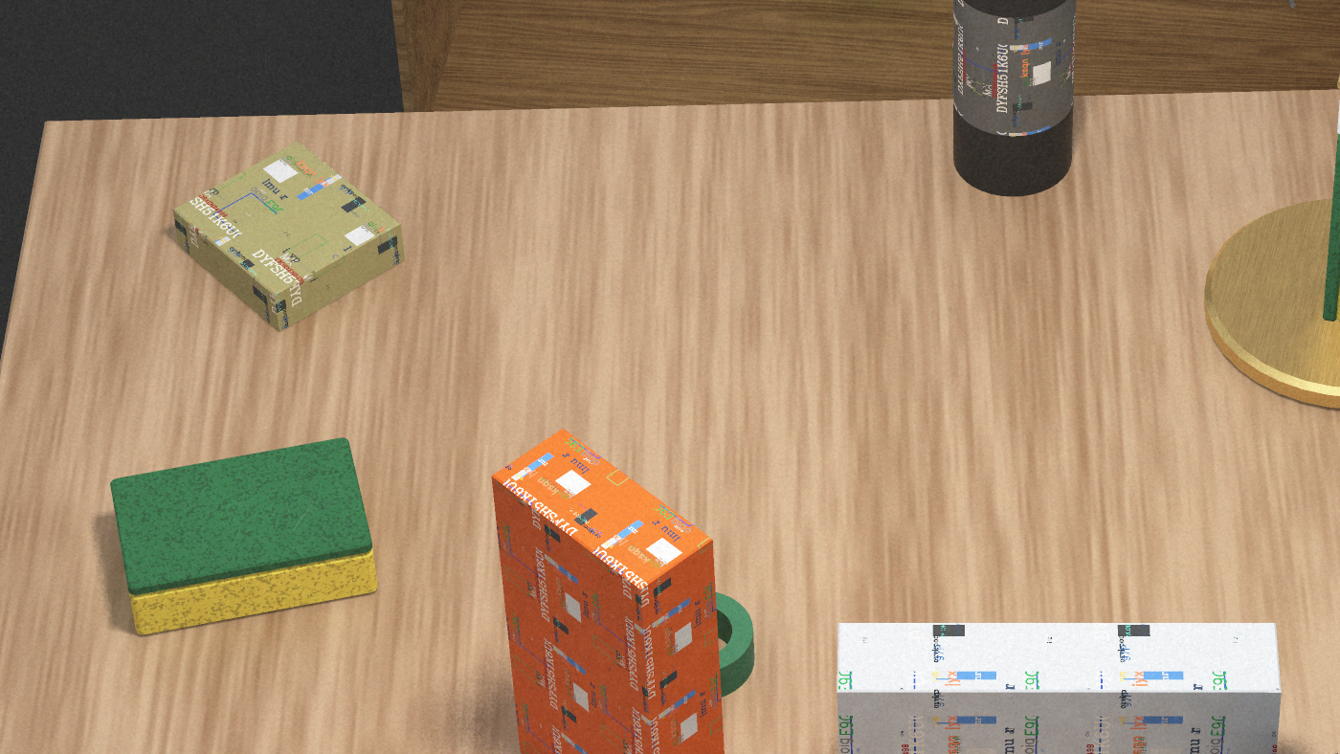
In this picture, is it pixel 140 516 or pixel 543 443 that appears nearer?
pixel 543 443

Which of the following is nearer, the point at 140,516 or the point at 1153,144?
the point at 140,516

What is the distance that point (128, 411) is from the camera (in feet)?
6.789

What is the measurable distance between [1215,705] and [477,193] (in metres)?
0.547

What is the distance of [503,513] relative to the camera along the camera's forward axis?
178.9 centimetres

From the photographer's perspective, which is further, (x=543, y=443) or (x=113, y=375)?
(x=113, y=375)

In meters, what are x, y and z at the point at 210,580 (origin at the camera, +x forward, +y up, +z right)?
(1.945, -0.092, -0.208)

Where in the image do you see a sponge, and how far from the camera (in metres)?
(243,536), 1.958 metres

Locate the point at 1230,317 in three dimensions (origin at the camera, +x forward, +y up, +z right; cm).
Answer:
(206.2, 2.9, 26.9)

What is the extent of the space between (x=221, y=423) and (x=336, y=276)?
101 mm

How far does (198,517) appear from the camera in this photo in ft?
6.458

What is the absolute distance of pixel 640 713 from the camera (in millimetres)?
1787

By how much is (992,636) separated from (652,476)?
0.255 meters

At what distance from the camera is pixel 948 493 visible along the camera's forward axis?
2.005m

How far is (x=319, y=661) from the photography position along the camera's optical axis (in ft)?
6.382

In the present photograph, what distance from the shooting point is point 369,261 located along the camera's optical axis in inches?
83.53

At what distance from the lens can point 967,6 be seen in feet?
6.839

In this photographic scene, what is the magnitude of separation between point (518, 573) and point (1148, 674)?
268mm
